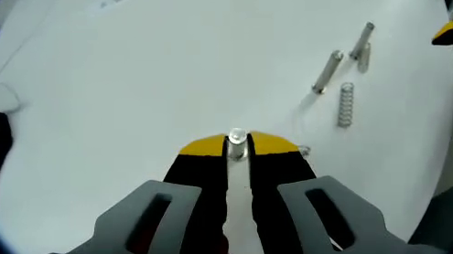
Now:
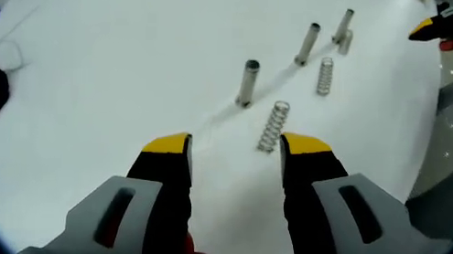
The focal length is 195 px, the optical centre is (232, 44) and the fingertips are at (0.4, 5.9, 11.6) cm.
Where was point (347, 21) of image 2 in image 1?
[367, 36]
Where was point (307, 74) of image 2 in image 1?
[325, 103]
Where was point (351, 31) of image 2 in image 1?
[370, 44]
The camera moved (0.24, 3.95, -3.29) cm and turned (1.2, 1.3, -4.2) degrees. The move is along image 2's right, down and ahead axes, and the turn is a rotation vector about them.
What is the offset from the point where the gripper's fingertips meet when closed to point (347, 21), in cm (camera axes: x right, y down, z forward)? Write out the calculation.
Match in image 1: (367, 36)
Lens distortion: too large to triangulate
Estimated depth ≈ 24.1 cm
Right of the camera ≈ 16.3 cm
Down from the camera ≈ -3.3 cm
Offset = (right, down, depth) - fingertips = (16.3, -3.3, 24.1) - (0.4, 5.9, 11.6) = (15.9, -9.2, 12.5) cm
Is that point where the fingertips would close? no
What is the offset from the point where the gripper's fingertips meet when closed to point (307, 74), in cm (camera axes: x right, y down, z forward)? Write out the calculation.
Match in image 1: (325, 103)
Lens distortion: too large to triangulate
Estimated depth ≈ 22.1 cm
Right of the camera ≈ 9.0 cm
Down from the camera ≈ 3.6 cm
Offset = (right, down, depth) - fingertips = (9.0, 3.6, 22.1) - (0.4, 5.9, 11.6) = (8.6, -2.3, 10.5) cm
Is that point where the fingertips would close? no
